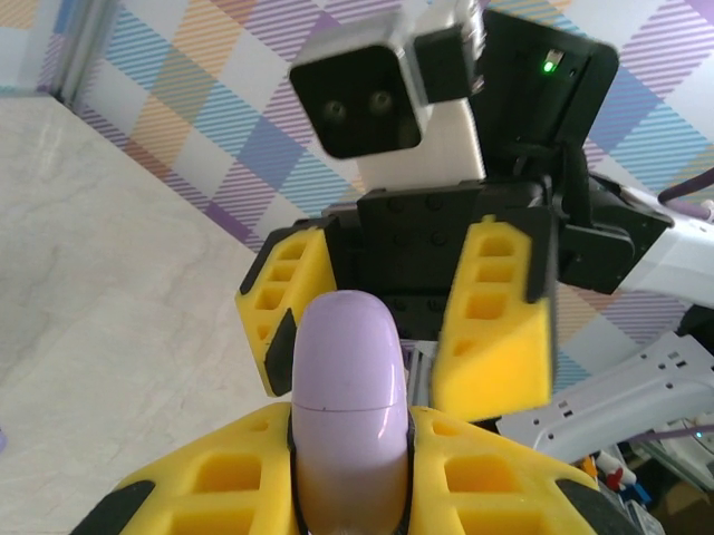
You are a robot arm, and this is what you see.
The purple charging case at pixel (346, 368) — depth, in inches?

Depth: 2.7 in.

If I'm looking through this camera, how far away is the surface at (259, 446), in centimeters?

Close to 7.1 cm.

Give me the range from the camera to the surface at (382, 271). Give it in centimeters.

Roughly 19.4 cm.

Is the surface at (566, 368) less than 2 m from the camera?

Yes

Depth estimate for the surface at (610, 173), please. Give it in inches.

About 24.2 in.

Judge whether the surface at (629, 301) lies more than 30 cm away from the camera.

Yes

